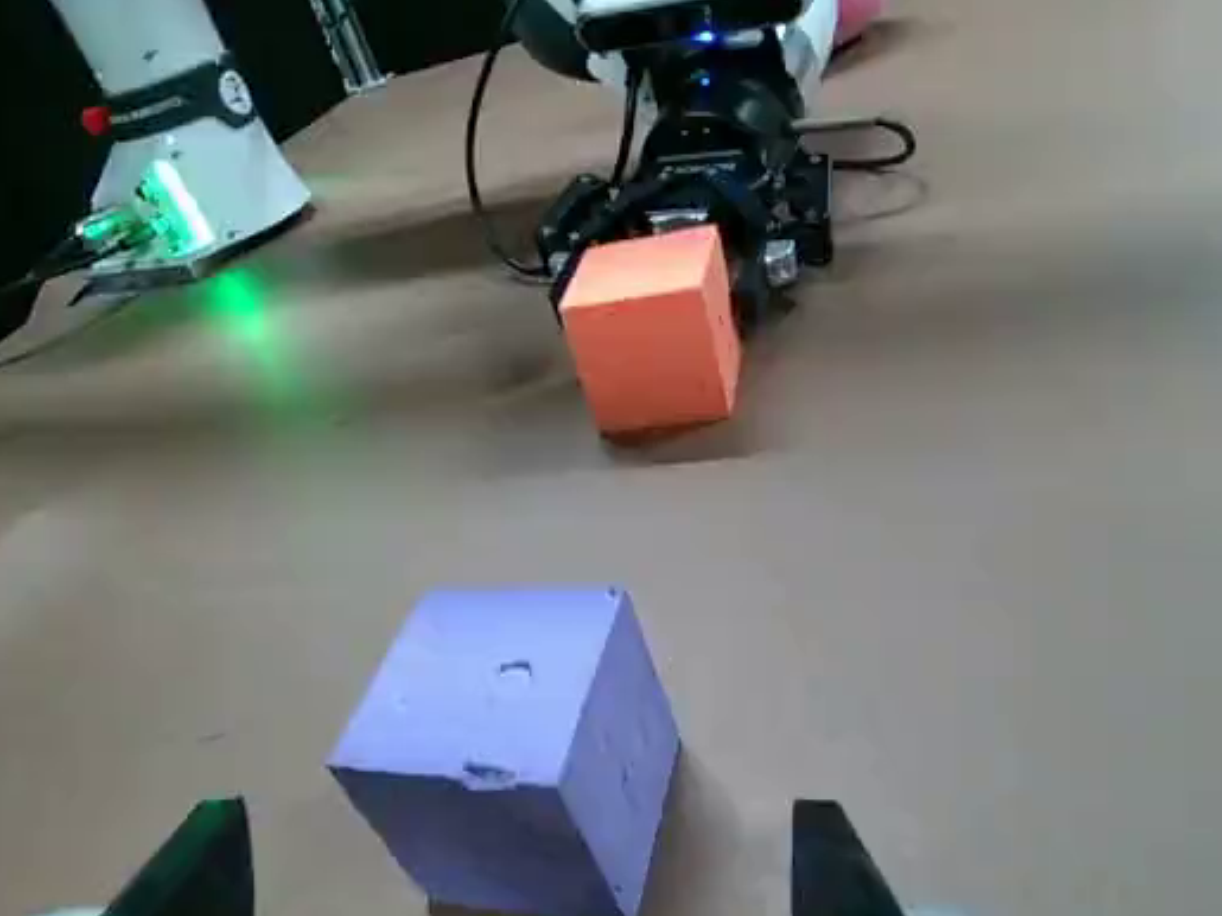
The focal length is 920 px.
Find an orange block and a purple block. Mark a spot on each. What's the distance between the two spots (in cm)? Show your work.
Orange block: pixel (648, 319), depth ≈ 36.5 cm
Purple block: pixel (506, 753), depth ≈ 19.8 cm
Offset in the image plane ≈ 13.2 cm
Depth offset = 36.5 − 19.8 = 16.7 cm
Straight-line distance = √(offset in the image plane² + depth offset²) = √(13.2² + 16.7²) = 21.3 cm
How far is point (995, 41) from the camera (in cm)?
69.9
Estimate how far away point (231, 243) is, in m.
0.817
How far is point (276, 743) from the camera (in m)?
0.309
